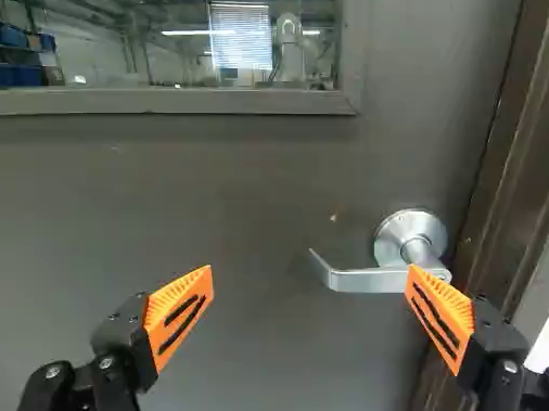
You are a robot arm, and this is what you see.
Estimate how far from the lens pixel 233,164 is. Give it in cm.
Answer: 27.5
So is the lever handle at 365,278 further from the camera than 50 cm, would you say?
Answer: Nope
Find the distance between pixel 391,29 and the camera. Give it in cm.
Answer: 22.2
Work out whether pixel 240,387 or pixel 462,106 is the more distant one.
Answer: pixel 240,387
